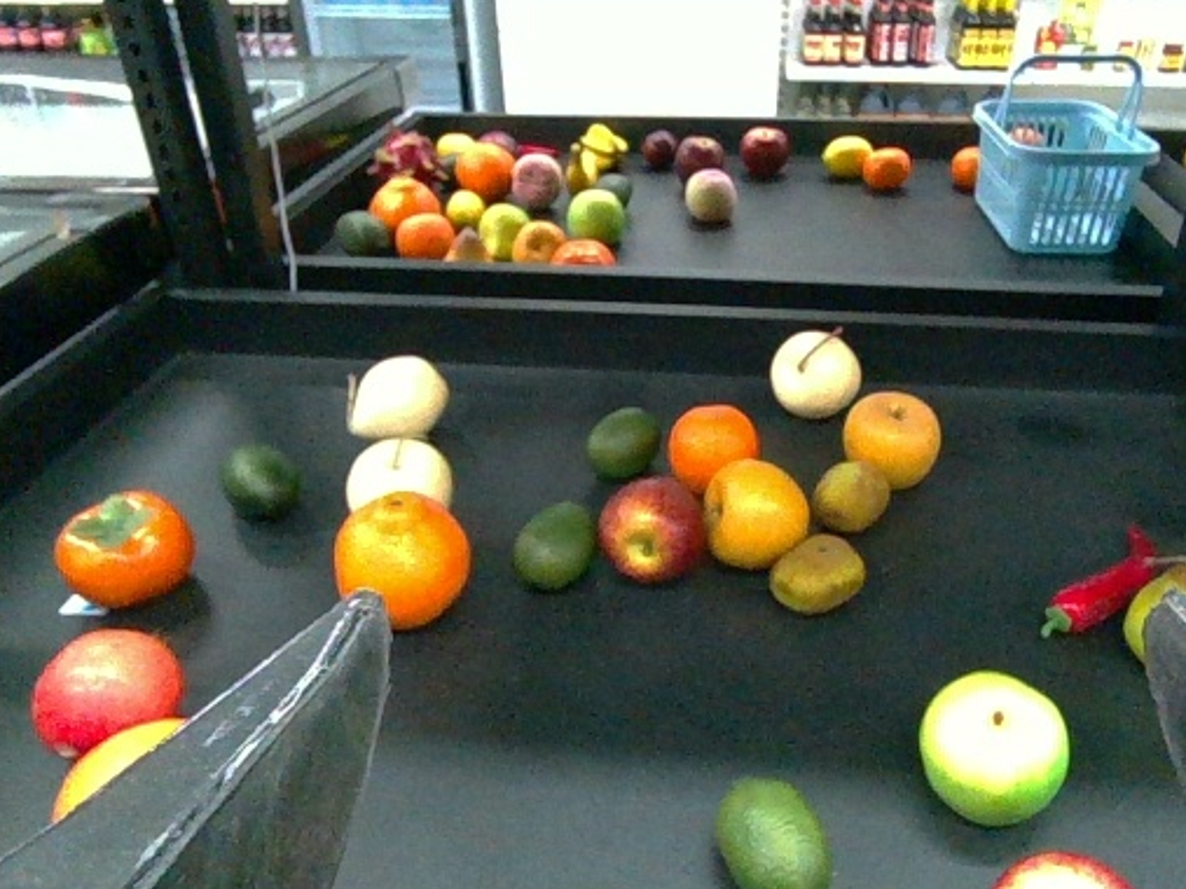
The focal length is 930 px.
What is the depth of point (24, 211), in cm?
101.2
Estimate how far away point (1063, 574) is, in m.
0.75
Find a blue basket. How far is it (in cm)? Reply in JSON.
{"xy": [1063, 174], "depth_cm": 132.4}
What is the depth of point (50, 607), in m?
0.70
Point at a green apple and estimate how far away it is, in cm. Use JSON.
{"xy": [993, 745], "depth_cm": 53.1}
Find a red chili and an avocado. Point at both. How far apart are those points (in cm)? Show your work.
Red chili: at (1098, 586), depth ≈ 69.6 cm
Avocado: at (775, 845), depth ≈ 49.2 cm
Offset in the image plane ≈ 28.1 cm
Depth offset = 69.6 - 49.2 = 20.4 cm
Straight-line distance = sqrt(offset in the image plane^2 + depth offset^2) = sqrt(28.1^2 + 20.4^2) = 34.7 cm
